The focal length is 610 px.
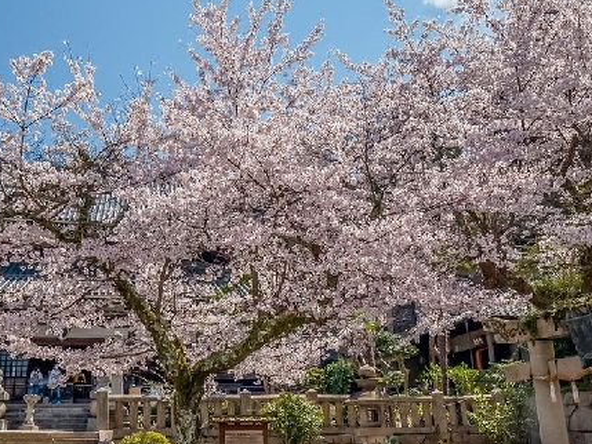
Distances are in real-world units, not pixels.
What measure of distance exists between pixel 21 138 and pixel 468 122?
699 cm

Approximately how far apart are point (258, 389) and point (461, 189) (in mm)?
15556

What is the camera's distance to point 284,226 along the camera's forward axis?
8397 millimetres

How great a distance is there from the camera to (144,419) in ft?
44.1

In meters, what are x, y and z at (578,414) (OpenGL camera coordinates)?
(6.07, -4.21, -13.94)

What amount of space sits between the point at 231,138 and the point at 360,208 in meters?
2.21

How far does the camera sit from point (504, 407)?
14.2 m

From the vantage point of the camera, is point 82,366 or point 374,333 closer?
point 82,366

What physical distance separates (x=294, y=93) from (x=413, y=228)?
10.9ft

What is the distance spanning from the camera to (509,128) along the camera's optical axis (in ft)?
33.0

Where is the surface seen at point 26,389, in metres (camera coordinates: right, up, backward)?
(-8.63, -5.38, -18.38)

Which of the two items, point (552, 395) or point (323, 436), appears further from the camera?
point (323, 436)

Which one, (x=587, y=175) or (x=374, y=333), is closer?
(x=587, y=175)

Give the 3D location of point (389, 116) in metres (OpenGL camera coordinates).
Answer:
(1.48, 1.70, -10.34)

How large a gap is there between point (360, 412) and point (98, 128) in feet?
27.4

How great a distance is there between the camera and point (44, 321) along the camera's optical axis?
9.53 m

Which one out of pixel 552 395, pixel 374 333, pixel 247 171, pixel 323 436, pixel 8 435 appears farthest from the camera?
pixel 374 333

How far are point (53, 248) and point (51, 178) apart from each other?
110 centimetres

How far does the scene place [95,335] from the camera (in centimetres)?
1990

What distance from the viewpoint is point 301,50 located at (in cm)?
1070

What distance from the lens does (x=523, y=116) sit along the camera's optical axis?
9.81 meters

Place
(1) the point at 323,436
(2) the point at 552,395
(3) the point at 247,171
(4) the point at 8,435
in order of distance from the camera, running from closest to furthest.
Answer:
1. (3) the point at 247,171
2. (2) the point at 552,395
3. (4) the point at 8,435
4. (1) the point at 323,436

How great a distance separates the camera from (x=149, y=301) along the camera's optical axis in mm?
9457
